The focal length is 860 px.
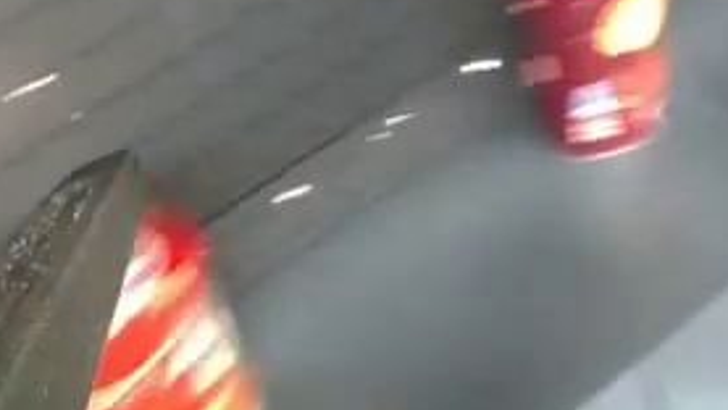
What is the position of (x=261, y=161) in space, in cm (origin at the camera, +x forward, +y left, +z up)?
(38.9, 4.4, 1.9)

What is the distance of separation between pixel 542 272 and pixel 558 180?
0.193ft

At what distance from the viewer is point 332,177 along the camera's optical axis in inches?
16.39

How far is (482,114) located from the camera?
456 mm

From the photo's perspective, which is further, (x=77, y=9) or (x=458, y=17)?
(x=458, y=17)

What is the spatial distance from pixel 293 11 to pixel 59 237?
26.6cm

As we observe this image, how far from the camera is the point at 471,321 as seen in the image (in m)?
0.396

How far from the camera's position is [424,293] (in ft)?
1.357

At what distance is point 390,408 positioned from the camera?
1.238 ft

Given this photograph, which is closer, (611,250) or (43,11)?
(43,11)

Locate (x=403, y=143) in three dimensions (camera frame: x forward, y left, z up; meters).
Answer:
(0.434, -0.021, 0.031)

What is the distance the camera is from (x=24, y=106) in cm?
31.6

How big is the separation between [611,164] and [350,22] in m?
0.158

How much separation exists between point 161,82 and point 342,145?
100mm

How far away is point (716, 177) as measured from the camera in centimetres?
41.8

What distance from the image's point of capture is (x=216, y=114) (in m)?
0.363

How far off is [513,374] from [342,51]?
0.529 feet

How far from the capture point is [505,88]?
0.457 m

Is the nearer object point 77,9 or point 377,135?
point 77,9

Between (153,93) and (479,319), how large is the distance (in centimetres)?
17.5

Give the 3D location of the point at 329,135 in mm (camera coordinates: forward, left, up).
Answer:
(404, 14, 32)
